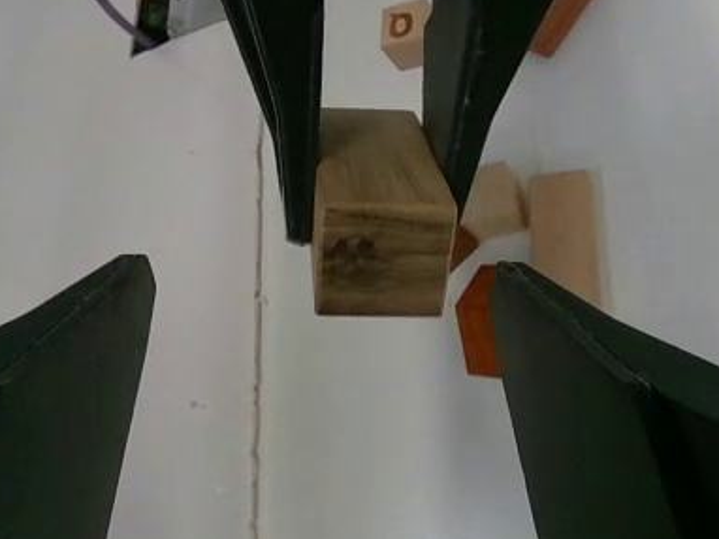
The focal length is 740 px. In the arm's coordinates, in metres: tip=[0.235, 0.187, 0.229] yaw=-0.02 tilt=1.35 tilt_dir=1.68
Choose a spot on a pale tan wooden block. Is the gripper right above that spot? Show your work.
Pale tan wooden block: at (403, 21)
Where the gripper would land: (364, 316)
Error right in the picture ~ -0.060 m (measured parallel to the ground, though from here the point appears right of the landing spot)
Error up in the picture ~ 0.239 m
Picture right, in the arm's axes = (cos(yaw), sin(yaw)) = (cos(-0.02), sin(-0.02)) = (1.000, -0.020)
Picture up, in the arm's axes = (-sin(yaw), cos(yaw)) = (0.020, 1.000)
Move = error right * picture right + error up * picture up = -0.060 * (1.000, -0.020) + 0.239 * (0.020, 1.000) = (-0.055, 0.240) m
Goal = tip + move = (0.235, 0.187) + (-0.055, 0.240) = (0.180, 0.427) m
Distance to move = sqrt((-0.055)**2 + 0.240**2) = 0.246 m
Lined up (within 0.02 m)? 0.246 >= 0.02, so no
